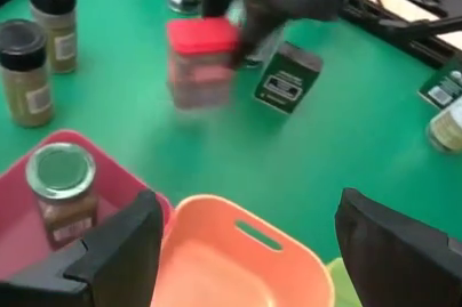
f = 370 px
- Compute the real length of the herb jar near <204, 38>. Answer in a sentence.
- Lengthwise, the herb jar near <204, 38> comes in at around 8.8 centimeters.
- how far the herb jar near <204, 38> from the green-lidded jar near <62, 164>
Answer in a sentence.
- In the real scene, the herb jar near <204, 38> and the green-lidded jar near <62, 164> are separated by 17.0 centimeters, point to point.
- To grasp the herb jar near <204, 38>, what opening width is needed? Answer in a sentence.
- From the image, the width of the herb jar near <204, 38> is estimated at 5.7 centimeters.
- Of the two, the green-lidded jar near <62, 164> and the herb jar near <204, 38>, which is closest to the camera? Answer in a sentence.
- Of the green-lidded jar near <62, 164> and the herb jar near <204, 38>, the camera is closer to the green-lidded jar.
